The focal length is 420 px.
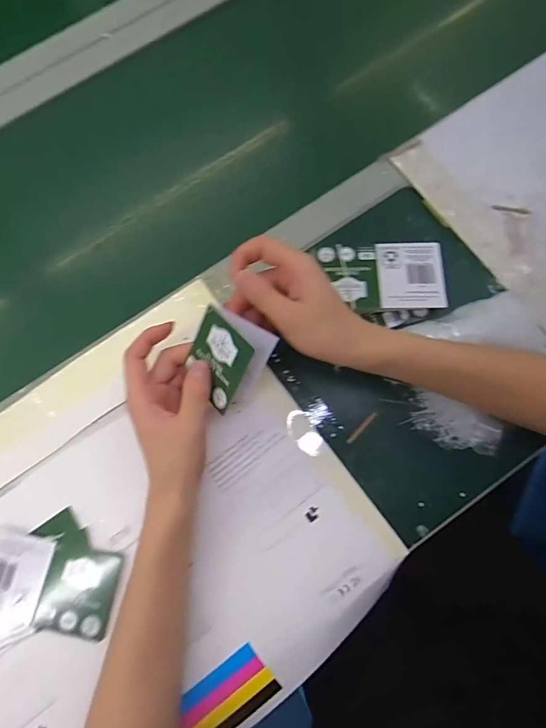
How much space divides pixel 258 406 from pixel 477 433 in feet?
0.66

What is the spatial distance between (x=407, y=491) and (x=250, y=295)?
0.23m

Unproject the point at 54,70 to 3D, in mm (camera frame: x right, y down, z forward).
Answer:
(-275, -370, 517)

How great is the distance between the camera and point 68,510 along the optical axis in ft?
1.32

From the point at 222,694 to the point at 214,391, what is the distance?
257mm

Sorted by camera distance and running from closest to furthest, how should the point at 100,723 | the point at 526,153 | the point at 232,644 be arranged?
the point at 100,723, the point at 232,644, the point at 526,153

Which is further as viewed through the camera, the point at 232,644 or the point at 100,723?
the point at 232,644

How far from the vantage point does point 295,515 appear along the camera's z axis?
0.39 meters

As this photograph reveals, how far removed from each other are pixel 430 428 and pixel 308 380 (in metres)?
0.12

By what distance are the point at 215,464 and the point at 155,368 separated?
0.11 meters

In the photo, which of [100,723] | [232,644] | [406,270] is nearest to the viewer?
[100,723]

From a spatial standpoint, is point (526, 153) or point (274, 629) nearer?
point (274, 629)

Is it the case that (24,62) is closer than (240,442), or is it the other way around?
(240,442)

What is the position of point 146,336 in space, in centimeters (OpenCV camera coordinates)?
(-10.7, -2.4, 35.5)

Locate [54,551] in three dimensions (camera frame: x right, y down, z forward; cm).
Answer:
(-20.0, 17.2, 39.0)

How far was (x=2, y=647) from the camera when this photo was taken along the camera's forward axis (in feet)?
1.22

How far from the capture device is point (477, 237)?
0.45m

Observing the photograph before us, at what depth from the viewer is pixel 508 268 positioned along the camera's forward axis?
0.44m

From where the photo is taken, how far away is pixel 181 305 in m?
0.44

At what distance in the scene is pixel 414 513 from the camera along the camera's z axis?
1.285ft

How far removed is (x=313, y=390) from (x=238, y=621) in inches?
8.43

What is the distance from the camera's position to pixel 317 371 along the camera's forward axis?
0.42m

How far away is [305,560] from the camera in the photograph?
38.1 centimetres
